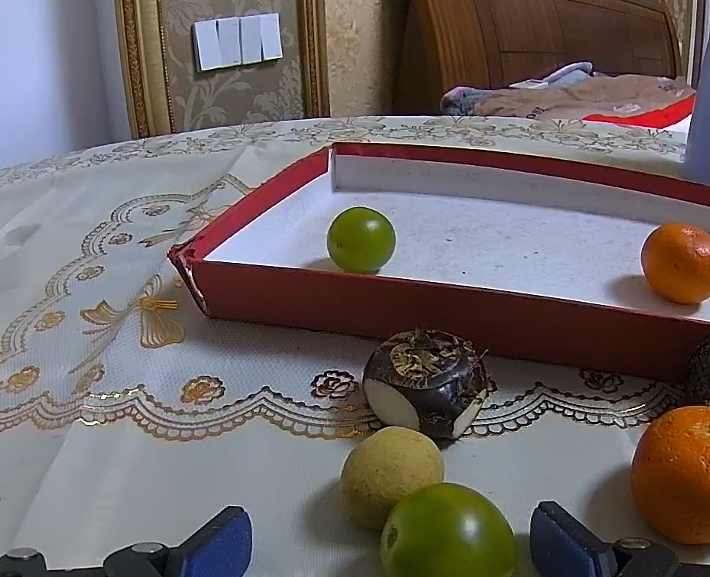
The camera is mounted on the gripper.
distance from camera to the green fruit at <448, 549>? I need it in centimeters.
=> 12
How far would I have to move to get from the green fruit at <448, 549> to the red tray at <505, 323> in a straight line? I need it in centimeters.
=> 11
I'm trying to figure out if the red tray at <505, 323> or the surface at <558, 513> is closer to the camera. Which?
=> surface at <558, 513>
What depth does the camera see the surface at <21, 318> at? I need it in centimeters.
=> 28
